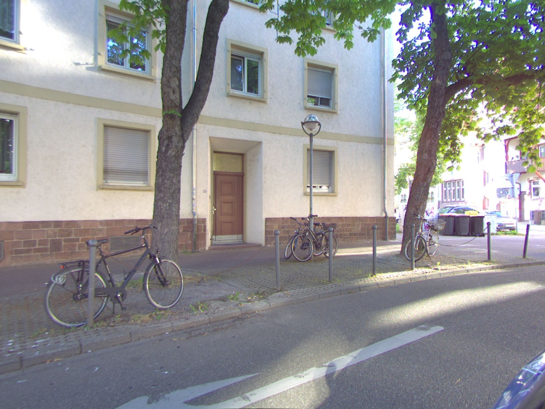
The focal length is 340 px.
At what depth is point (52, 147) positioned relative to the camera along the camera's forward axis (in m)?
7.96

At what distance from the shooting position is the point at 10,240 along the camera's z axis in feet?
24.2

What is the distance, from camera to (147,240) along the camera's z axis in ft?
15.0

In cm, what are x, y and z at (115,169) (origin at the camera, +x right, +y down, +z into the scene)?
(-422, -91, 895)

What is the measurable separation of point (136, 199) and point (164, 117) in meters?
3.97

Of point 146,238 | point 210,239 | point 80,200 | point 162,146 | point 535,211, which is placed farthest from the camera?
point 535,211

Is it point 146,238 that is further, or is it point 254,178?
point 254,178

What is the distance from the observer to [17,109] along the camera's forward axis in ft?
24.5

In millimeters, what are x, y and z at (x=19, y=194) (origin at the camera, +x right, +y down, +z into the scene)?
(-5780, -222, 7535)

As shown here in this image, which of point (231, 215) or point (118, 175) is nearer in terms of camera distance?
point (118, 175)

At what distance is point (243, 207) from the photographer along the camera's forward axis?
1180 centimetres

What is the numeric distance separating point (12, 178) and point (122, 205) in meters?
2.47

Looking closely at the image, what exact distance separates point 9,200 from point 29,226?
2.17 ft

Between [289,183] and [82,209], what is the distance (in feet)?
21.3

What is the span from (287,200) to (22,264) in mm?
7695

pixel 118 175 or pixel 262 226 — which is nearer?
pixel 118 175

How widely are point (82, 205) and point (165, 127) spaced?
3.95 meters

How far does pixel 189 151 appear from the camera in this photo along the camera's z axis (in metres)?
10.0

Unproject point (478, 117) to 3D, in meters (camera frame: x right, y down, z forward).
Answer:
(7.43, -3.03, 12.45)

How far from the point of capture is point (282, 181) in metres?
11.7

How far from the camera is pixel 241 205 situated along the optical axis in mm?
11768

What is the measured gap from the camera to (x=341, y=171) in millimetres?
12884

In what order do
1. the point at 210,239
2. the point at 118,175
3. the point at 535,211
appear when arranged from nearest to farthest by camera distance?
the point at 118,175 < the point at 210,239 < the point at 535,211
